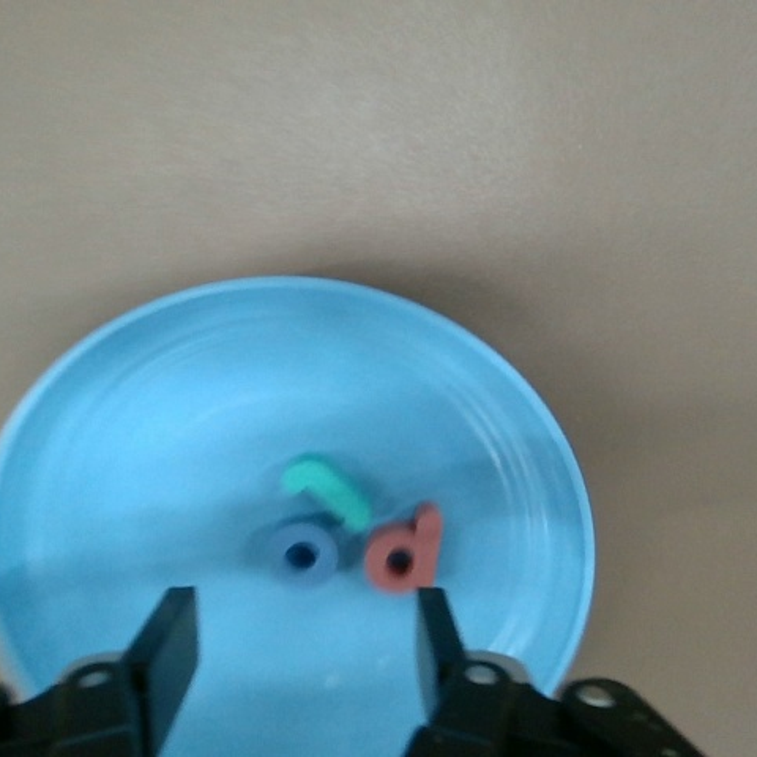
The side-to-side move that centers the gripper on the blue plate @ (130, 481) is 59 millimetres to the left.
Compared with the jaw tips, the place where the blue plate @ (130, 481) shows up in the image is higher.
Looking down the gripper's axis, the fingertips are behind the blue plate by 36 millimetres.
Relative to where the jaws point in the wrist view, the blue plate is 28 millimetres up.
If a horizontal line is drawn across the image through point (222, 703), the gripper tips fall above it.
